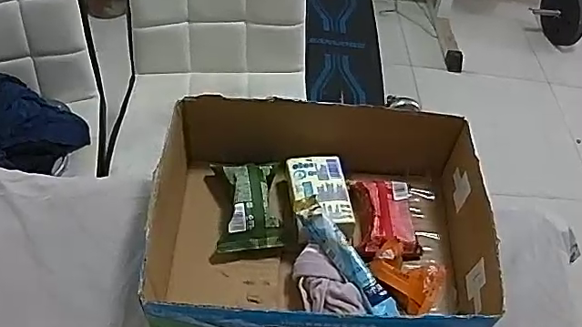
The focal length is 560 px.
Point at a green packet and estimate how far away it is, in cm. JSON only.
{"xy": [255, 226], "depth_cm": 59.1}
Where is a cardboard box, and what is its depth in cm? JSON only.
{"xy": [432, 160], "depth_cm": 64.4}
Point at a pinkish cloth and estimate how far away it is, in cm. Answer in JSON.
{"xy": [325, 291], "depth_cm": 53.9}
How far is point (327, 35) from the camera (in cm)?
172.1
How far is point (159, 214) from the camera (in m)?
0.550
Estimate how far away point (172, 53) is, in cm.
123.0
